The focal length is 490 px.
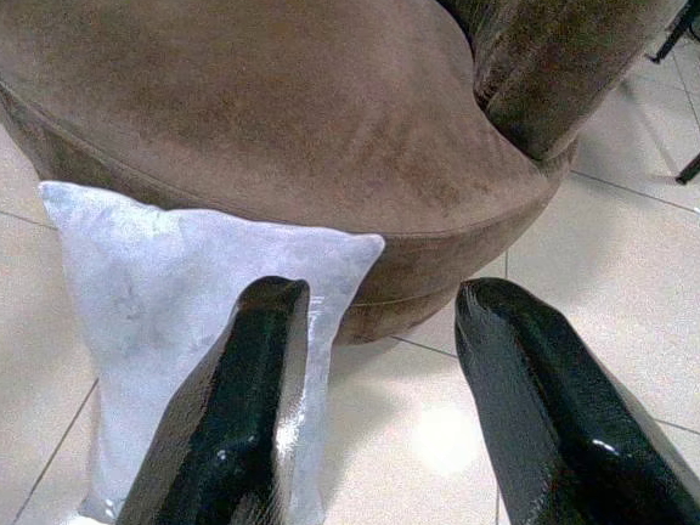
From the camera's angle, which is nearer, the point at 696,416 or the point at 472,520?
the point at 472,520

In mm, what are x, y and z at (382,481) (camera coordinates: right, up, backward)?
(43, -294, -665)

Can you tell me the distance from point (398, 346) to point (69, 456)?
0.469 metres

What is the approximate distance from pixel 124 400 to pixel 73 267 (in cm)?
12.9

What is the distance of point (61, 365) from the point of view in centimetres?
65.9

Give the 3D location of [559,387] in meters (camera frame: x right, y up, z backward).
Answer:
(0.027, -0.016, -0.065)

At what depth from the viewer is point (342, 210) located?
432mm

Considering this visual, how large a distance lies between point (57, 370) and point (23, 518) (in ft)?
0.575

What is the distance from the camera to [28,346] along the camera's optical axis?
662mm

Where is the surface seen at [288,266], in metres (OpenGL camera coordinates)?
(-0.048, -0.003, -0.383)

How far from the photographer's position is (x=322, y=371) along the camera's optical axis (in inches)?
18.22

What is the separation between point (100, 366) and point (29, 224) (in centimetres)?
46.0

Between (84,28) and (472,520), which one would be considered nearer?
(84,28)

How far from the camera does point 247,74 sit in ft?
1.470

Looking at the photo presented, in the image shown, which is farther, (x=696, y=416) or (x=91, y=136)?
(x=696, y=416)

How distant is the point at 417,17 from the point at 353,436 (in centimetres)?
56.1

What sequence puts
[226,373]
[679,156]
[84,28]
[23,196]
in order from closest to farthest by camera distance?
1. [226,373]
2. [84,28]
3. [23,196]
4. [679,156]

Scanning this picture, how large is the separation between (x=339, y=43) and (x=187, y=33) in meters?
0.150

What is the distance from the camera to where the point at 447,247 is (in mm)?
491

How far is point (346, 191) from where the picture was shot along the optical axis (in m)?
0.435

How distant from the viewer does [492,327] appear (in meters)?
0.084

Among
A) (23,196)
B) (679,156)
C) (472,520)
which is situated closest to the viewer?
(472,520)

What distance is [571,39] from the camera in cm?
42.6
